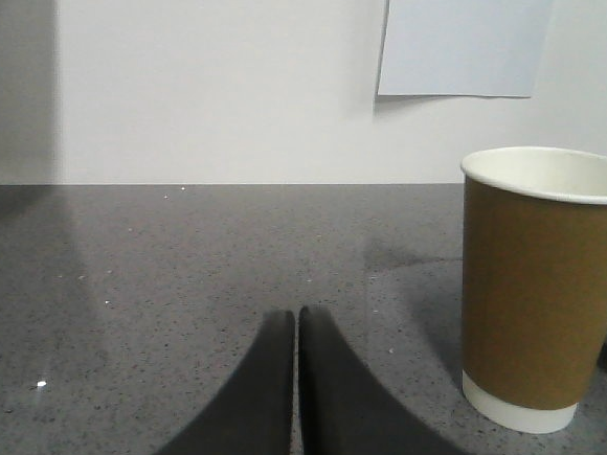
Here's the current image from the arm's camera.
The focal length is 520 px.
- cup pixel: (543,287)
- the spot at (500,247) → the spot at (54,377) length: 250 mm
